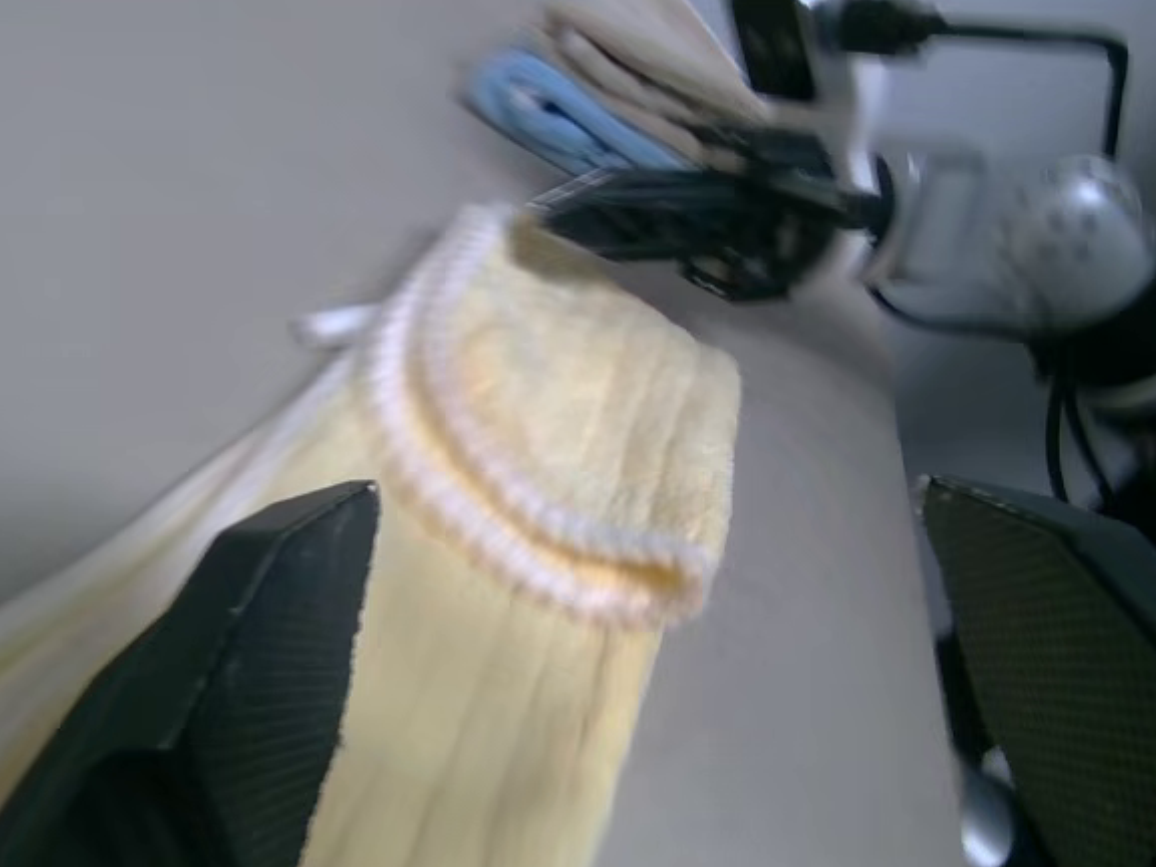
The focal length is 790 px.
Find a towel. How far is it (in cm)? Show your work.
Pixel: (518, 93)
Endpoints: (549, 160), (592, 99)
Apparent span = sqrt((592 - 549)^2 + (160 - 99)^2) = 75 px
Real span ≈ 3.7 cm
Distance from the camera = focal length * real span / apparent span = 790 * 3.7 / 75 = 39.0 cm
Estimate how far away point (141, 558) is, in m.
0.151
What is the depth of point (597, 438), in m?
0.244
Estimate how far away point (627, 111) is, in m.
0.407
